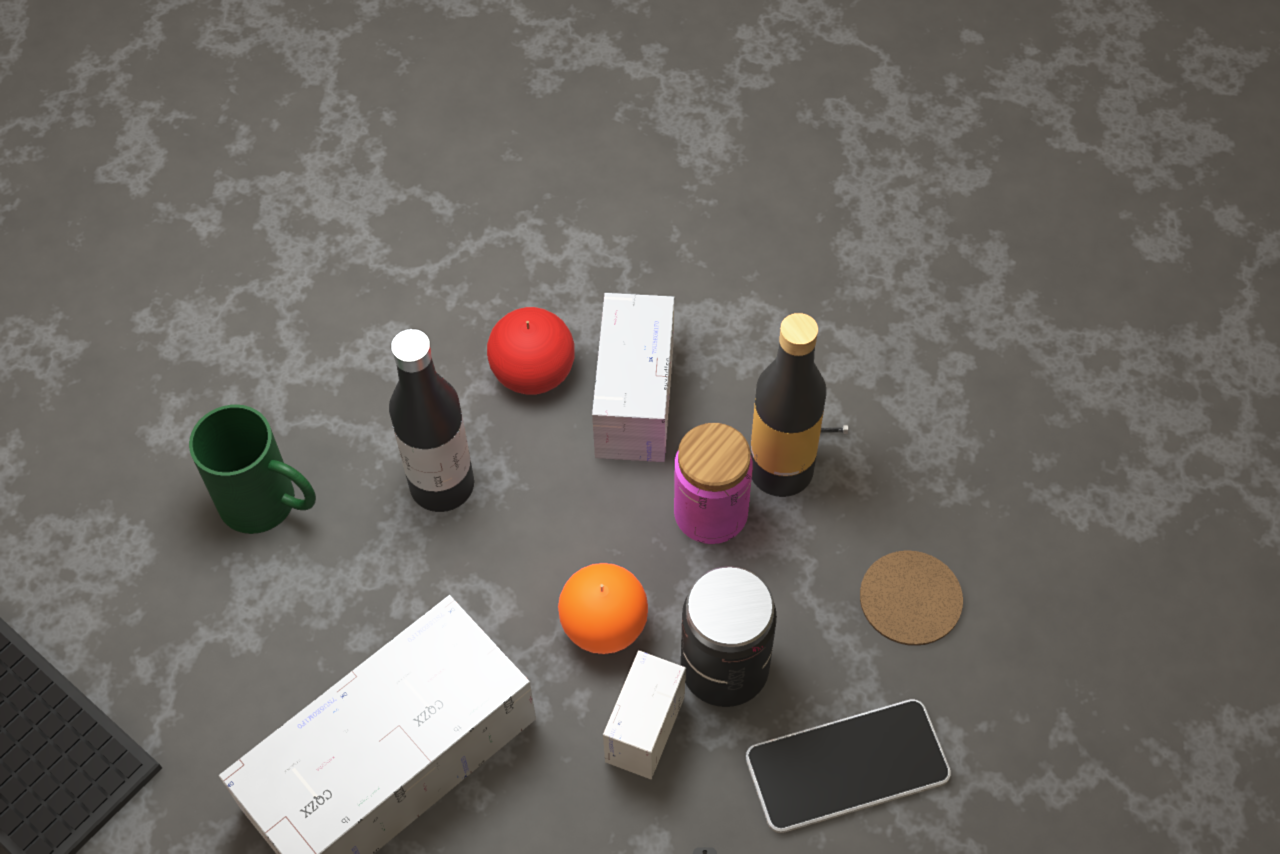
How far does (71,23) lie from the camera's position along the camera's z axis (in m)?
1.86

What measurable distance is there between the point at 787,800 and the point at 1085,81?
861 mm

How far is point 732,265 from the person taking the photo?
66.54 inches

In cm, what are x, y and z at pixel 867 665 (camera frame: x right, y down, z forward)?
(19.7, 20.6, 147.3)

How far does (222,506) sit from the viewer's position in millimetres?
1507

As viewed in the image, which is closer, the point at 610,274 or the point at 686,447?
the point at 686,447

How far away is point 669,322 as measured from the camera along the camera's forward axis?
1.56m

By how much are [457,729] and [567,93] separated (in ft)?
2.46

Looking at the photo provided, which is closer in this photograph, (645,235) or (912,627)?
(912,627)

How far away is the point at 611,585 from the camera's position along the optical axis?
1.44 meters

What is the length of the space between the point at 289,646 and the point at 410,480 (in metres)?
0.18

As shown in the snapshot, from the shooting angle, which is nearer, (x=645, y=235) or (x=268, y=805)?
(x=268, y=805)

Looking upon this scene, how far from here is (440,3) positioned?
1874mm

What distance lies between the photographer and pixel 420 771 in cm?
134.0

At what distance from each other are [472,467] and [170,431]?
0.29 metres

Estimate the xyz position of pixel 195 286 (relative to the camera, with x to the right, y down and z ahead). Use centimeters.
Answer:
(-43.9, -13.9, 168.3)

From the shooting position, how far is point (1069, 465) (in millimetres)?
1571
